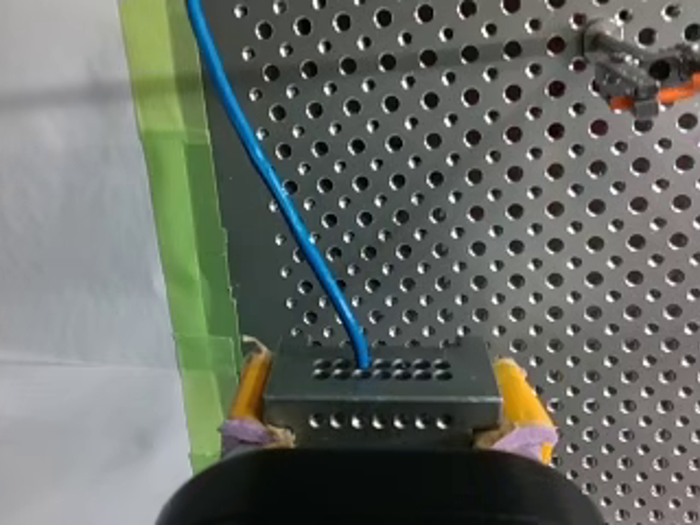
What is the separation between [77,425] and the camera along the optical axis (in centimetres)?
46.9

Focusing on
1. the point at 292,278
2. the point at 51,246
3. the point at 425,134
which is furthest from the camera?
the point at 51,246

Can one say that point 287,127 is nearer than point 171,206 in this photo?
Yes

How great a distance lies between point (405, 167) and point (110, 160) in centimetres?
16.9

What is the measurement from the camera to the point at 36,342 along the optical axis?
17.84 inches

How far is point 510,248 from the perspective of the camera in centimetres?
35.2

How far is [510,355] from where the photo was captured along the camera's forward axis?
1.225ft

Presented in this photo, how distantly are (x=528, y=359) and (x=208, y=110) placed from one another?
0.224 meters

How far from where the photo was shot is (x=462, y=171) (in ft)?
1.112

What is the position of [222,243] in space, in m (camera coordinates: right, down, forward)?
(-0.074, -0.011, 0.384)

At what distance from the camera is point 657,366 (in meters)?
0.358

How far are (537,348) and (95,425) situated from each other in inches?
12.03

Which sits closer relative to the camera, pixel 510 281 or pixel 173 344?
pixel 510 281

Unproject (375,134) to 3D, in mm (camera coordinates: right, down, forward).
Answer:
(13, -66, 341)

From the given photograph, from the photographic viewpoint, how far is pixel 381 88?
332mm

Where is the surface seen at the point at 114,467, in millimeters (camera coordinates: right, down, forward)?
(-167, 146, 473)

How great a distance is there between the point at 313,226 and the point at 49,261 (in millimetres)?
179

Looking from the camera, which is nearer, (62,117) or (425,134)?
(425,134)

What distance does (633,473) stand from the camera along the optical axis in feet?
1.266

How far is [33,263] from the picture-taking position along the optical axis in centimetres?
42.8

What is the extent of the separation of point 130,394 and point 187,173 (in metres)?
0.166

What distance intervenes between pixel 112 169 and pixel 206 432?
0.179 metres

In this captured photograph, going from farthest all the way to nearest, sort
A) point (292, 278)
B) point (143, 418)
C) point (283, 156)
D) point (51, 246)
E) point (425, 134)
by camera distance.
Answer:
1. point (143, 418)
2. point (51, 246)
3. point (292, 278)
4. point (283, 156)
5. point (425, 134)
